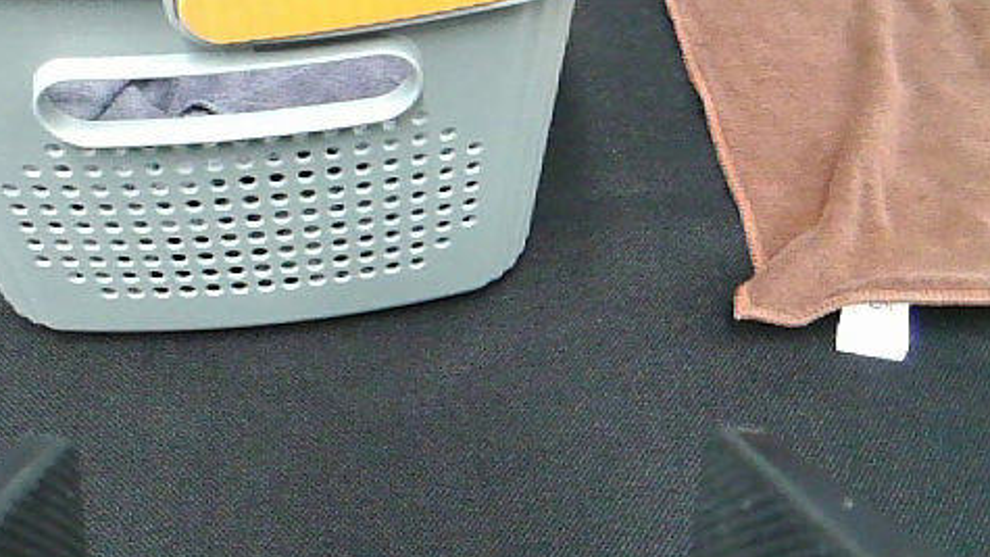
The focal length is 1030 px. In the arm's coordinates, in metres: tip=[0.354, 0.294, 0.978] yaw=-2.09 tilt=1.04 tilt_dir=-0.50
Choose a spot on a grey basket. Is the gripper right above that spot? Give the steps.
Grey basket: at (244, 220)
Going straight down, the gripper lands: below the picture
Offset right in the picture ≈ -0.051 m
Offset up in the picture ≈ 0.188 m
Picture right, in the arm's axes = (cos(yaw), sin(yaw)) = (cos(-2.09), sin(-2.09)) = (-0.496, -0.868)
Picture up, in the arm's axes = (-sin(yaw), cos(yaw)) = (0.868, -0.496)
Move = offset right · picture right + offset up · picture up = -0.051 · (-0.496, -0.868) + 0.188 · (0.868, -0.496) = (0.188, -0.049) m
Goal = tip + move = (0.354, 0.294) + (0.188, -0.049) = (0.542, 0.245) m
Distance to move = √(0.188² + (-0.049)²) = 0.194 m
Lined up (within 0.02 m)? 0.194 ≥ 0.02, so no
